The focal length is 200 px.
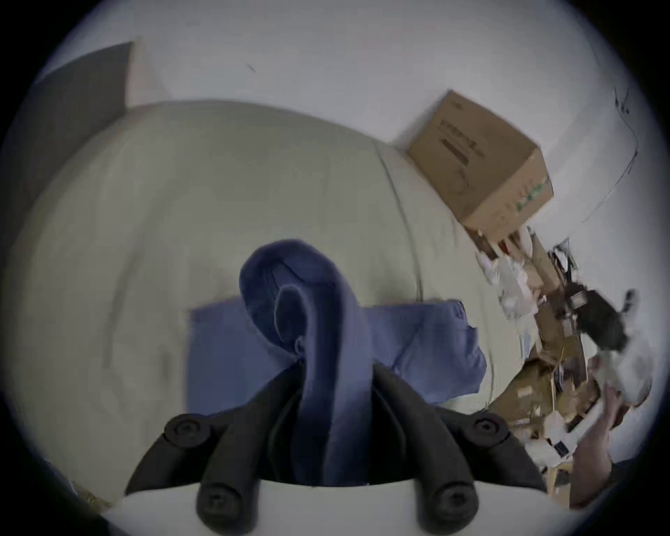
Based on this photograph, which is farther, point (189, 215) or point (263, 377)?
point (189, 215)

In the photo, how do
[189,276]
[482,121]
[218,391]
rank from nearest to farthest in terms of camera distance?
1. [218,391]
2. [189,276]
3. [482,121]

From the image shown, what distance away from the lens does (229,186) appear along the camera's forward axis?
0.28 meters

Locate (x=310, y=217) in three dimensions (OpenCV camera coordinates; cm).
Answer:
(-4.2, -8.6, 32.3)

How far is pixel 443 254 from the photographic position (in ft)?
1.57

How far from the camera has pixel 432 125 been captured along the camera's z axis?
80.0 centimetres

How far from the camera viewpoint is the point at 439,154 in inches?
30.92

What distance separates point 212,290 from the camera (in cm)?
19.4

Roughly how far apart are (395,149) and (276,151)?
78.3cm

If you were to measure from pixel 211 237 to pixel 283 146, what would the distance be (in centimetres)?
33.2

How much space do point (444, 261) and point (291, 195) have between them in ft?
1.30

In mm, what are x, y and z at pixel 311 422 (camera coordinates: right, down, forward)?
(-9, 60, 63)

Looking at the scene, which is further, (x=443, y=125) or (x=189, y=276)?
(x=443, y=125)

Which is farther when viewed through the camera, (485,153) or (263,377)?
(485,153)

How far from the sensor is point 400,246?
15.58 inches

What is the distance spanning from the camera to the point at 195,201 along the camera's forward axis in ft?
0.78

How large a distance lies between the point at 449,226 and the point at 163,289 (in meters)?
0.77

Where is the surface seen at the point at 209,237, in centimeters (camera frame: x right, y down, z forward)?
(-16.4, -4.2, 22.4)

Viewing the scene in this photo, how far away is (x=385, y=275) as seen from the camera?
0.33 metres

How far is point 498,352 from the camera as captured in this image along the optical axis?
394 mm

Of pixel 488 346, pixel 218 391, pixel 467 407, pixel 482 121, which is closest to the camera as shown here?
pixel 218 391

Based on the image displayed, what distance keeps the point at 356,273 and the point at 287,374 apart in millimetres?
231

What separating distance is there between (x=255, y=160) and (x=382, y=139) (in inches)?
33.95
